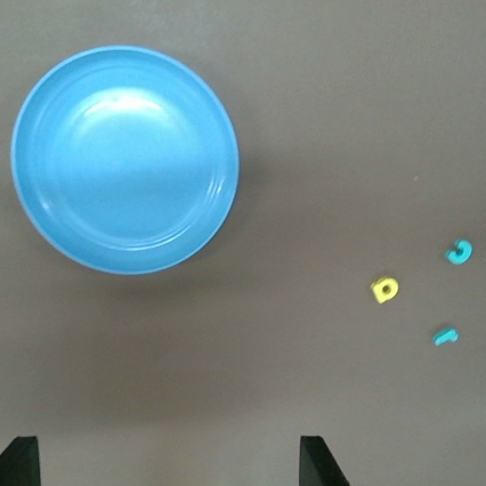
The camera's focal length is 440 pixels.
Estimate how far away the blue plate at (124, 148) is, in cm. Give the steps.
Real size ≈ 19.6 cm
Opposite edges: (124, 47), (124, 273)
Size in the image = 273 - 47 = 226 px
Distance = focal length * real size / size in the image = 440 * 19.6 / 226 = 38.2 cm
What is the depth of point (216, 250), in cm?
45.1
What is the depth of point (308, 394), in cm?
53.0
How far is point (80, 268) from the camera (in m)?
0.445
